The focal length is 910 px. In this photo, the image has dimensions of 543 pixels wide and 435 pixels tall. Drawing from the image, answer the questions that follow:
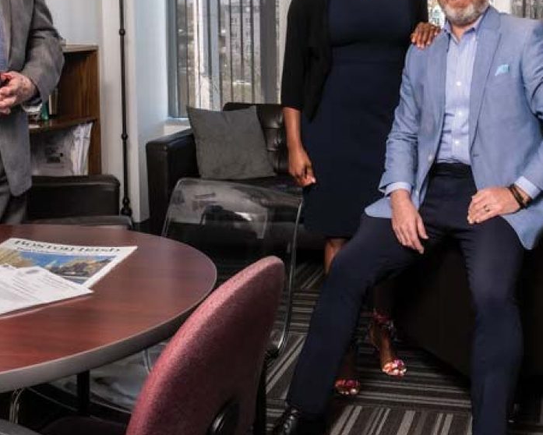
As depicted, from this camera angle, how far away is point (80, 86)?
4724 mm

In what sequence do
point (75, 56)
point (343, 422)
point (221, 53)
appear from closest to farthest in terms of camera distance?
point (343, 422) → point (75, 56) → point (221, 53)

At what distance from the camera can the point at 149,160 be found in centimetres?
469

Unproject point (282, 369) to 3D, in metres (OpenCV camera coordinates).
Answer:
(0.04, 0.53, 3.30)

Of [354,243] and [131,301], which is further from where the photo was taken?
[354,243]

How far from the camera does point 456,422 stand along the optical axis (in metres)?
2.82

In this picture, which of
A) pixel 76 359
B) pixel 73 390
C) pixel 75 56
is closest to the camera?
pixel 76 359

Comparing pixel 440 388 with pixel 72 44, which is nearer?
pixel 440 388

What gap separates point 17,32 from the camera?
2356 millimetres

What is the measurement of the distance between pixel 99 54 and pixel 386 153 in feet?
9.08

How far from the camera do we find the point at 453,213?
99.8 inches

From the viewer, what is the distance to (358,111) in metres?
2.80

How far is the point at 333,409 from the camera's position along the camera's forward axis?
2.94 meters

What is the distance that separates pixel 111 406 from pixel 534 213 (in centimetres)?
120

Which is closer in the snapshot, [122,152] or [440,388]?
[440,388]

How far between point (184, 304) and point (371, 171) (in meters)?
1.39

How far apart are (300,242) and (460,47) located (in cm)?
208

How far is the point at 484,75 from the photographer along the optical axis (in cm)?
247

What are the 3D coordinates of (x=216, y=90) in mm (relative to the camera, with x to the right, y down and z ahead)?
(-344, -795, 5667)

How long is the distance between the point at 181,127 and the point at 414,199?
3.32 meters

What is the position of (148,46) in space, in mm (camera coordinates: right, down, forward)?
(-732, -1020, 5419)

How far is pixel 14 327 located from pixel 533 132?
1.59 metres

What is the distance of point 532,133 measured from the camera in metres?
2.50
